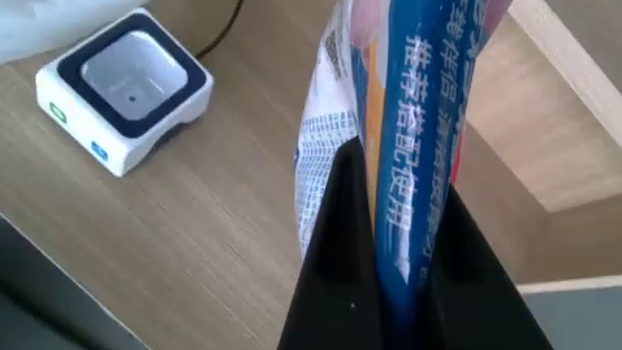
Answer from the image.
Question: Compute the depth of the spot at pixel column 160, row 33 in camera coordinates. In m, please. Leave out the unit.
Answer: 0.396

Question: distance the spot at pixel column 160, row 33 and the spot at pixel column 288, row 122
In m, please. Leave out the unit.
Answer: 0.162

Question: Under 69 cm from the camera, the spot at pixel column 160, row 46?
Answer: Yep

